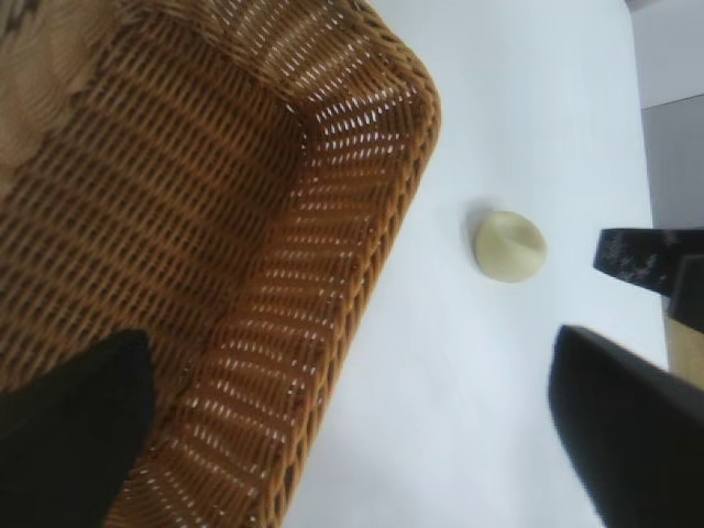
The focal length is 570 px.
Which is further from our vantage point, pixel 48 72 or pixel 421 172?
pixel 421 172

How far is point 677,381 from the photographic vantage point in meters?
0.10

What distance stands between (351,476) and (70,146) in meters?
0.26

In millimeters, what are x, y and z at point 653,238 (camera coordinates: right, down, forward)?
(136, -5, 263)

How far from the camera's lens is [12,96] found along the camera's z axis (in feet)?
0.71

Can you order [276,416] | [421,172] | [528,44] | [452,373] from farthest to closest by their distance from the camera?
[528,44], [452,373], [421,172], [276,416]

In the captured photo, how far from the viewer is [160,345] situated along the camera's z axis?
289mm

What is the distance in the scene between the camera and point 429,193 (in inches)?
17.31

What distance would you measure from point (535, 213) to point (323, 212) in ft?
0.89

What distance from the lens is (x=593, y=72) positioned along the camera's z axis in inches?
23.40

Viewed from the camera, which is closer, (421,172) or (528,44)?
(421,172)

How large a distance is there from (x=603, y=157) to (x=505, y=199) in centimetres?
17.0

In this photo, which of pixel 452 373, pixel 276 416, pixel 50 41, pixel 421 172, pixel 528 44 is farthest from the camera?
pixel 528 44

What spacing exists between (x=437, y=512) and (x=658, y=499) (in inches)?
14.57

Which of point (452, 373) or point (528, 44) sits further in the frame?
point (528, 44)

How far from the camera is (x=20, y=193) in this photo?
256 millimetres

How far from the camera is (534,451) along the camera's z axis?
19.42 inches

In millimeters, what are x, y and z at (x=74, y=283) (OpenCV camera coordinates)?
(-132, 16, 266)

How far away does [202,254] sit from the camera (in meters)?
0.31

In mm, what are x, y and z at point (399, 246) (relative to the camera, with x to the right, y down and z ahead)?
(30, -2, 418)

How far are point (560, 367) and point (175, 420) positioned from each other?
225 millimetres

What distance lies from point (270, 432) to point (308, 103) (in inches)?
7.33

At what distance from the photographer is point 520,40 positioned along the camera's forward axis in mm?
523
